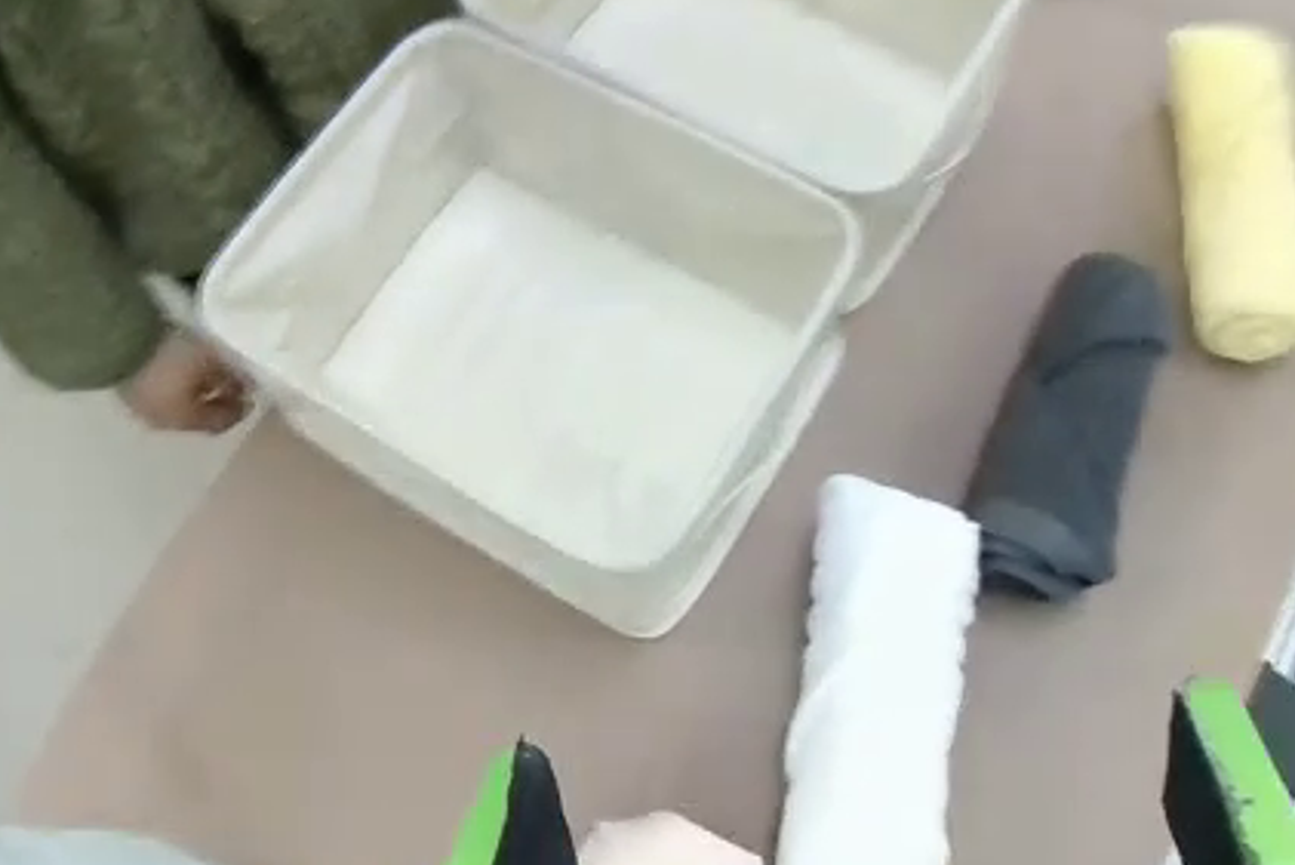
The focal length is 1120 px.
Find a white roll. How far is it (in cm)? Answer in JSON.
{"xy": [893, 583], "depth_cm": 54.3}
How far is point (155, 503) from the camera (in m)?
1.51
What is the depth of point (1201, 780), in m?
0.12
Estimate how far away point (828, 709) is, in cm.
53.2
